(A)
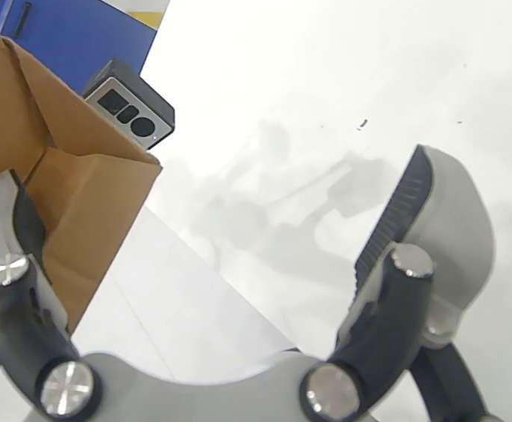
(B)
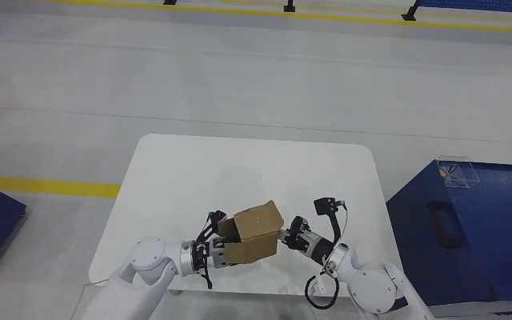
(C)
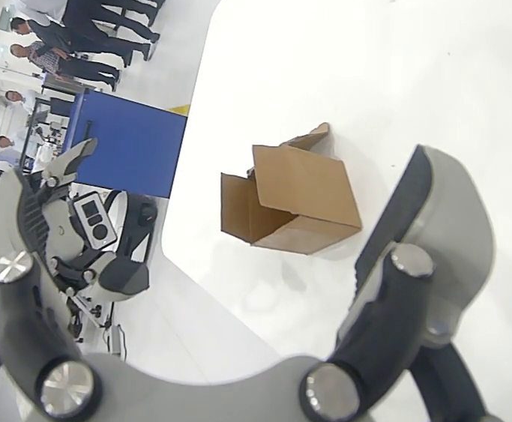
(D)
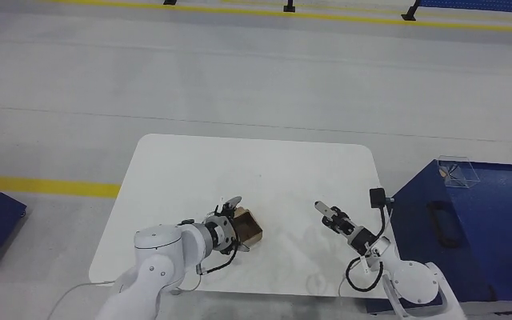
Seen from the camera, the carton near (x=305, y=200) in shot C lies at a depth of thirty-six centimetres.
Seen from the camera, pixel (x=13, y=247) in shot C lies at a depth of eight centimetres.
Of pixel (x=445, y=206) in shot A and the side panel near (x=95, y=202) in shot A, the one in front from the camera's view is pixel (x=445, y=206) in shot A.
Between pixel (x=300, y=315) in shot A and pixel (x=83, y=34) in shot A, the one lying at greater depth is pixel (x=83, y=34) in shot A.
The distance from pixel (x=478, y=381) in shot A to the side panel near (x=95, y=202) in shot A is twenty-six centimetres.
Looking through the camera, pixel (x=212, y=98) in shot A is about forty-nine centimetres away.
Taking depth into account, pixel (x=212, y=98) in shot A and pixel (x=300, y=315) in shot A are thirty centimetres apart.
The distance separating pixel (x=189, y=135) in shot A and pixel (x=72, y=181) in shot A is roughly thirty-eight centimetres.
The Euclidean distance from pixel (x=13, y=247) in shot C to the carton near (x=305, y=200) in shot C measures twenty-nine centimetres.
